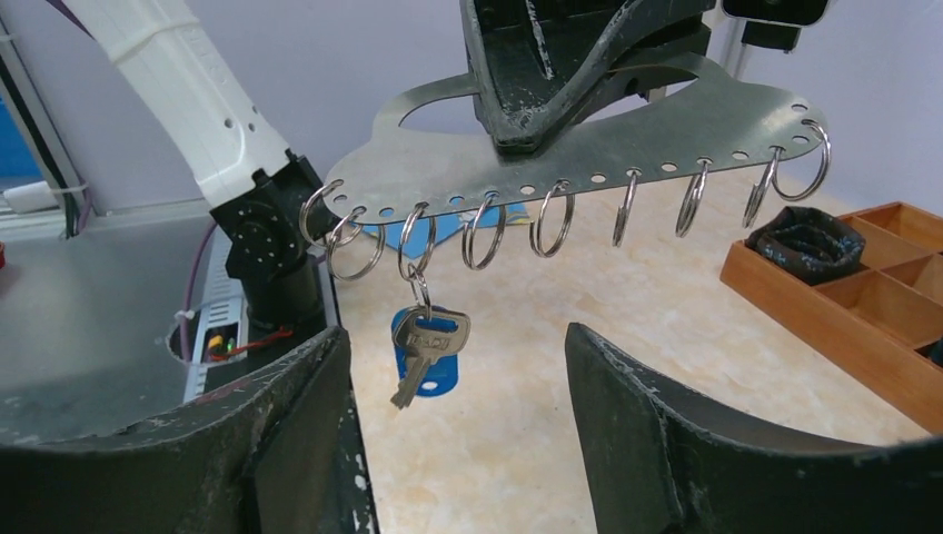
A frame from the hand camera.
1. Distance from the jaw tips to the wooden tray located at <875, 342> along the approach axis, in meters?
0.122 meters from the fingertips.
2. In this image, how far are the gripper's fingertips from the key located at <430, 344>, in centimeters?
Around 1.3 centimeters, I'd say.
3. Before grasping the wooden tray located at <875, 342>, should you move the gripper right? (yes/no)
yes
